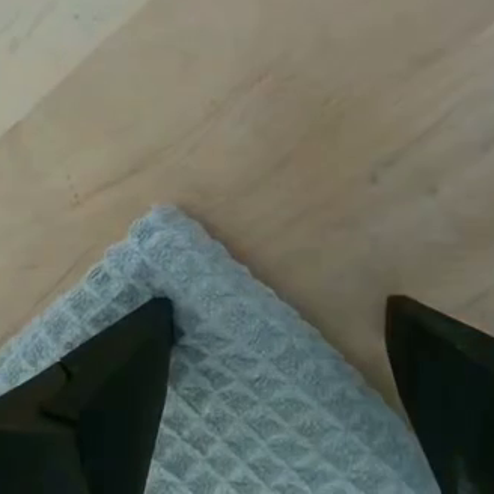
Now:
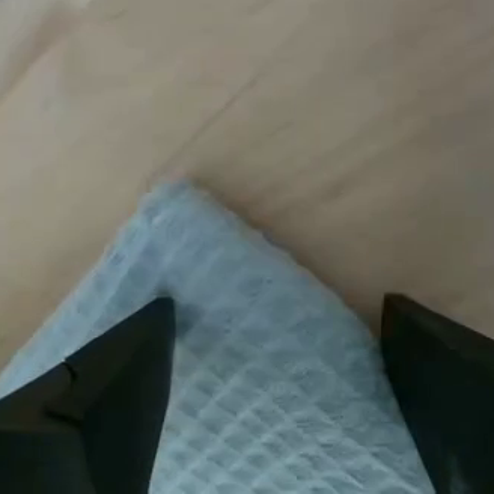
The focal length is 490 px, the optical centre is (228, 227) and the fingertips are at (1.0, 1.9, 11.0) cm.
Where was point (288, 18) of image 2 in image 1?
[105, 213]
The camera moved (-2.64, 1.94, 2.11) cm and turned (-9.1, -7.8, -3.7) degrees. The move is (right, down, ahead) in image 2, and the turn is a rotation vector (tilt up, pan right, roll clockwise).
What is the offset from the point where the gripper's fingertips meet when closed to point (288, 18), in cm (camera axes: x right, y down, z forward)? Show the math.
Same point in image 1: (105, 213)
Lens distortion: small
Corrected for the turn = (105, 213) rotated by (9.1, 7.8, 3.7) degrees = (176, 130)
Parallax in x = 176 − 288 = -112 px
Pixels from centre = 176 − 228 = -52 px
Depth = (focal length × move right − pixels from centre × move ahead) / parallax = (490 × (-2.64) − (-52) × 2.11) / (-112) = (-1293.6 − (-109.72)) / (-112) = -1183.88 / (-112) = 10.6 cm
Right of the camera = (x − centre x) × depth / focal length = (288 − 228) × 10.6 / 490 = 1.3 cm
Down from the camera = (y − centre y) × depth / focal length = (18 − 227) × 10.6 / 490 = -4.5 cm
Offset = (right, down, depth) − fingertips = (1.3, -4.5, 10.6) − (1.0, 1.9, 11.0) = (0.3, -6.4, -0.4) cm
Between the fingers? no
